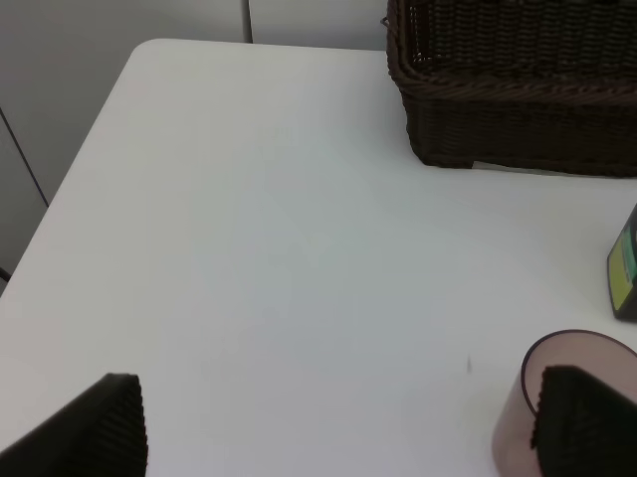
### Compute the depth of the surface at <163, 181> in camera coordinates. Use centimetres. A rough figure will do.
53

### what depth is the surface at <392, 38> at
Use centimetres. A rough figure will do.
51

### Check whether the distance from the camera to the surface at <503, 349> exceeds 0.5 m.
Nope

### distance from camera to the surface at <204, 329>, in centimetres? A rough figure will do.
43

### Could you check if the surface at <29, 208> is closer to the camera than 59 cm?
Nope

